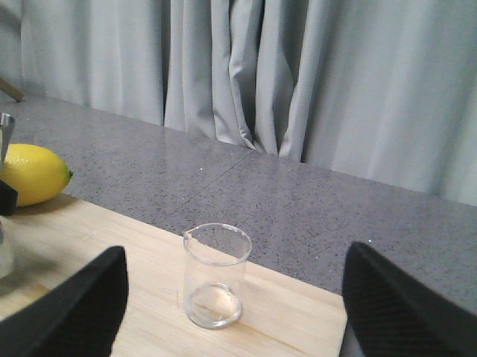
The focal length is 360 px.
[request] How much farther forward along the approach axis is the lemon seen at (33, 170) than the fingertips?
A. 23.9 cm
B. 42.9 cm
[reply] A. 23.9 cm
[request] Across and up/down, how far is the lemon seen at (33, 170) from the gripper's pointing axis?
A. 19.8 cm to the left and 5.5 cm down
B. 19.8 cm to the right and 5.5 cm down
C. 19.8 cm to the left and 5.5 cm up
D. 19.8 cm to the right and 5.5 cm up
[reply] A. 19.8 cm to the left and 5.5 cm down
